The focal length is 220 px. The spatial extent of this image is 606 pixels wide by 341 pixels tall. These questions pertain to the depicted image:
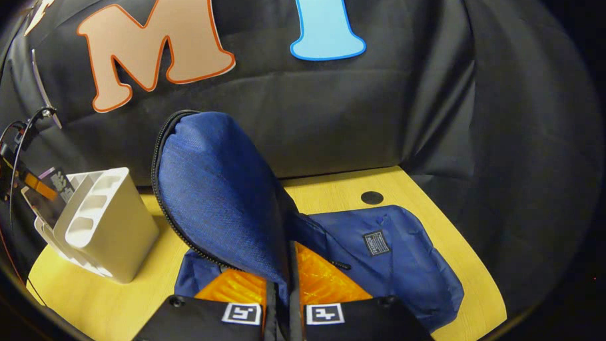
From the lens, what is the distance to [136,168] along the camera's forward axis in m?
0.470

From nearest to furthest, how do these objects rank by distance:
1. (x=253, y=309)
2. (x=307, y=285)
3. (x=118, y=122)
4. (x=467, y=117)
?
(x=253, y=309) < (x=307, y=285) < (x=118, y=122) < (x=467, y=117)

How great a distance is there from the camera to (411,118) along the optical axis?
0.497m

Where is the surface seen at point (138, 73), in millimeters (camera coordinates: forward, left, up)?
(305, 348, 229)

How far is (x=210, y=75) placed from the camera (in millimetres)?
362

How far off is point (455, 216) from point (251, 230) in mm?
704

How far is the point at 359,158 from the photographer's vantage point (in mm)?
552

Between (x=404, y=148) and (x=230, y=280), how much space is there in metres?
0.582

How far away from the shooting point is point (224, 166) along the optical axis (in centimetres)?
11.1

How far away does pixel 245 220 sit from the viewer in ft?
0.333

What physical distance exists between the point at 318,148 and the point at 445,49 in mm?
468

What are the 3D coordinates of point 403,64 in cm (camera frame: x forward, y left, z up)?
(40.6, -24.5, 27.8)

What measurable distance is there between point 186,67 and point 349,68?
1.133 ft

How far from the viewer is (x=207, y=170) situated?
0.103 meters

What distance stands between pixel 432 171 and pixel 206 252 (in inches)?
26.33

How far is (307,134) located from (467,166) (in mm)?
500

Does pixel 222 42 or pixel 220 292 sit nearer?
pixel 220 292

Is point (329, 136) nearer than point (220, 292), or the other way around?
point (220, 292)

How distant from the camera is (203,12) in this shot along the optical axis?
26.9cm

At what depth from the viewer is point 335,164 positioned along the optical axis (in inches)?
21.77

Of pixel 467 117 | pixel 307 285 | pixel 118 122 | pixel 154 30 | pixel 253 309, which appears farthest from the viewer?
pixel 467 117

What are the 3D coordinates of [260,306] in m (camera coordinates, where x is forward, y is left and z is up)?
(0.068, 0.015, -0.062)
